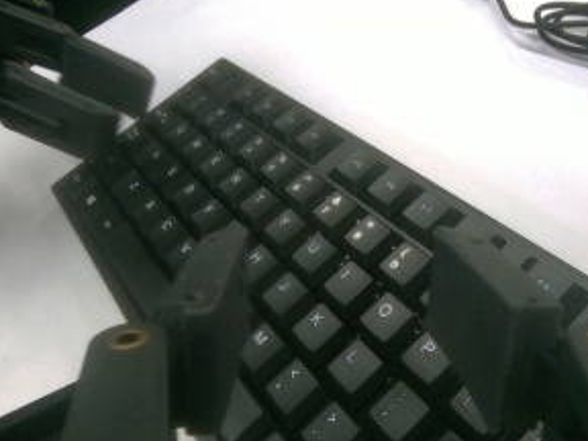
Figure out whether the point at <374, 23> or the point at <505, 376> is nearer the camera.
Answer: The point at <505, 376>
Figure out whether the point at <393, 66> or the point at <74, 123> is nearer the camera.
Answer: The point at <74, 123>
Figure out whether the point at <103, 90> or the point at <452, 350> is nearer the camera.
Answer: The point at <452, 350>
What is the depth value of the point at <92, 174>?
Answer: 244 millimetres
